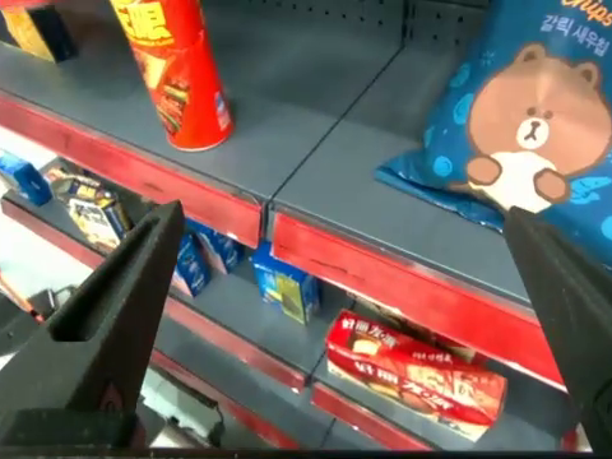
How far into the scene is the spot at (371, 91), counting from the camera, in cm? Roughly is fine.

43 centimeters from the camera.

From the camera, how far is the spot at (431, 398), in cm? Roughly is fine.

It's about 54 centimeters away.

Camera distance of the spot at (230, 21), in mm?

Roughly 556 millimeters from the viewpoint.

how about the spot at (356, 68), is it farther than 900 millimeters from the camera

No.

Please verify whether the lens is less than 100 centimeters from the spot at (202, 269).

Yes.

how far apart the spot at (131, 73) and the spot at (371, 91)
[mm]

Looks like 286 millimeters.

